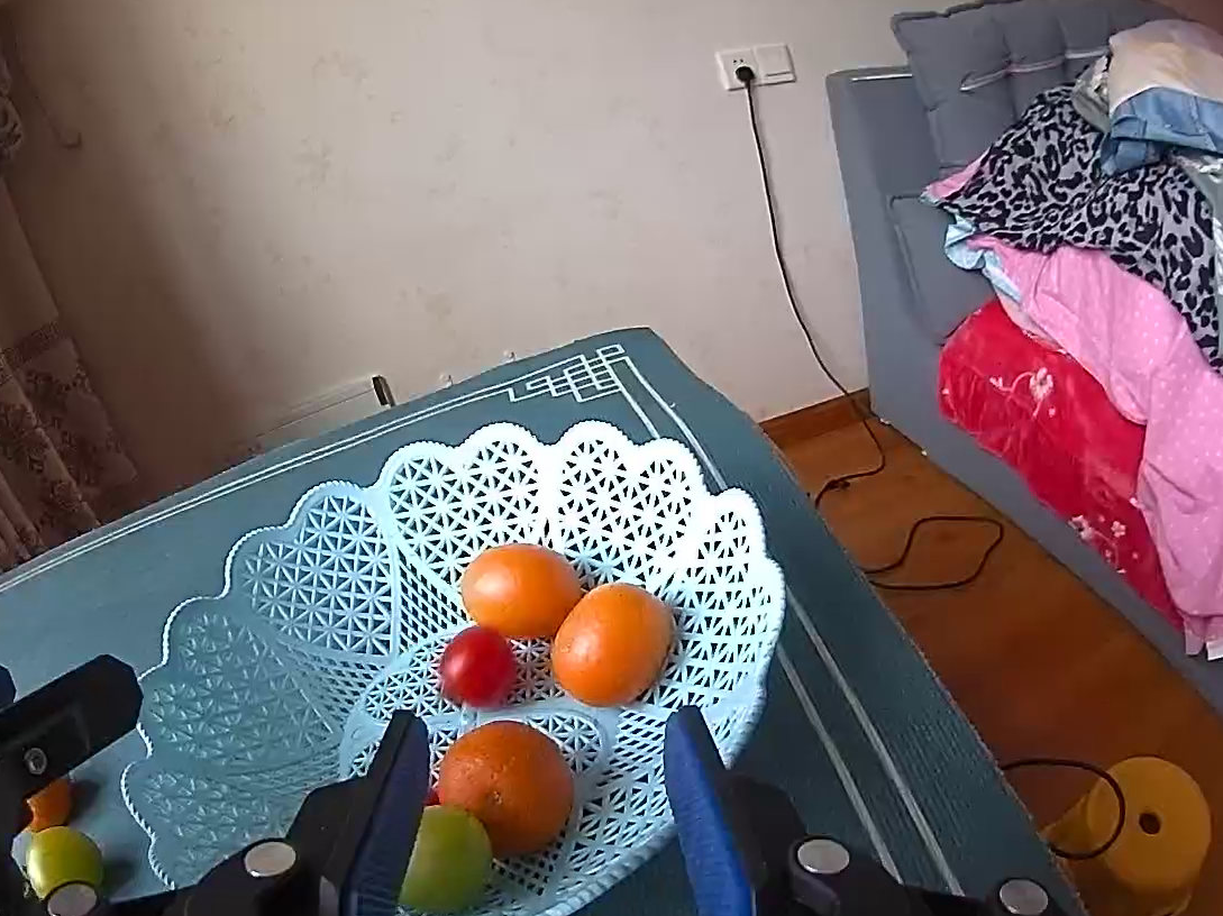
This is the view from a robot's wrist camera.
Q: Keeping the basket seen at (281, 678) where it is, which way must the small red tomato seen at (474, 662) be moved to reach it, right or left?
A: Left.
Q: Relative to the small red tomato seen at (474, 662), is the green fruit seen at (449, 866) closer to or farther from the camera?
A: Closer.
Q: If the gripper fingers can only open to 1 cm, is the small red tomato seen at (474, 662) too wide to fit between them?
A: Yes.
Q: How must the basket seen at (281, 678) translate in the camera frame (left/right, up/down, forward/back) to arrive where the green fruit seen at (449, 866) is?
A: 8.1 cm right, 2.8 cm down, 9.9 cm back.
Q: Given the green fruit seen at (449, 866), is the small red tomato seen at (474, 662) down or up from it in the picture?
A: Up.
